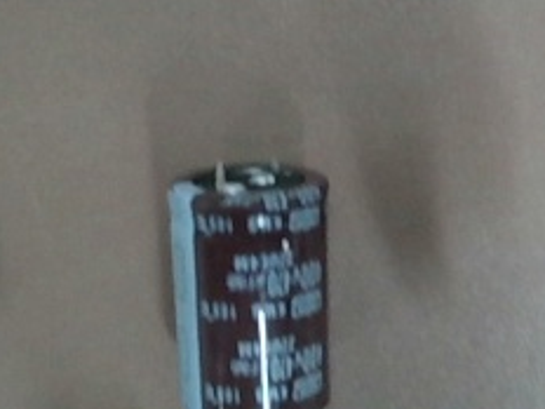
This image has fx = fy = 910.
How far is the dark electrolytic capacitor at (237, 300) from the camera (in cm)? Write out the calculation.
Real size ≈ 2.8 cm
Edge pixels: (178, 301), (328, 299)
Size in the image = √((328 − 178)² + (301 − 299)²) = 150 px
Depth = focal length × real size / size in the image = 910 × 2.8 / 150 = 17.0 cm
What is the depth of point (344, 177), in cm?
18.9
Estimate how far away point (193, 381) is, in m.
0.17
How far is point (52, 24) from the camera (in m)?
0.18
